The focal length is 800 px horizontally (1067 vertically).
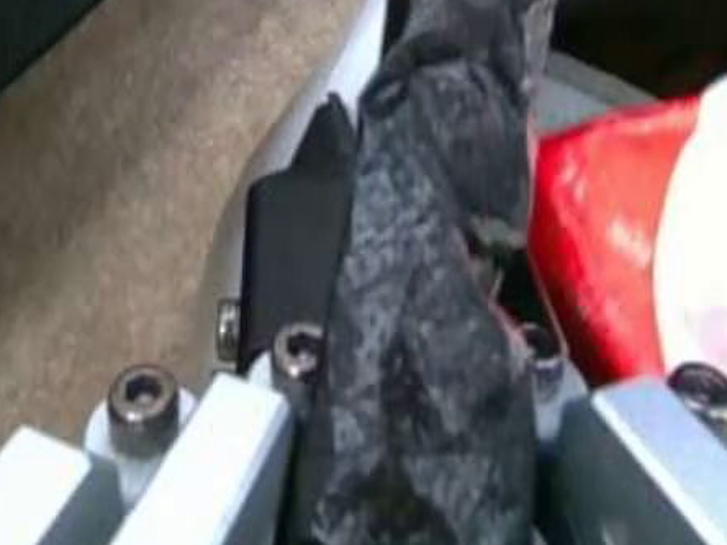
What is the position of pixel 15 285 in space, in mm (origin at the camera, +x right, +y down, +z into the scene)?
(-195, 5, 434)

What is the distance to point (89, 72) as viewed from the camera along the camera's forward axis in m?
0.49

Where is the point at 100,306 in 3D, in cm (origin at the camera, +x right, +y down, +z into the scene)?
(-15.0, 1.4, 44.8)

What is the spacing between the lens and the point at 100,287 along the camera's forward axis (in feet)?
1.48

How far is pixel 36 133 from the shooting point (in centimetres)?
46.6

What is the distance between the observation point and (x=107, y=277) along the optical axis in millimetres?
454

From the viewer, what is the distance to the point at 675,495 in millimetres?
78

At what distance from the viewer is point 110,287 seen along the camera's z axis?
454 mm

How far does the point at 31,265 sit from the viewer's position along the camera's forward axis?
0.44 m

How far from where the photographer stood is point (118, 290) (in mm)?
455

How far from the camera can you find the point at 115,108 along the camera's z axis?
490 mm

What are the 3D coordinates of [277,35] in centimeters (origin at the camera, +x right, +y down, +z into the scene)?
(-6.2, -12.7, 55.3)
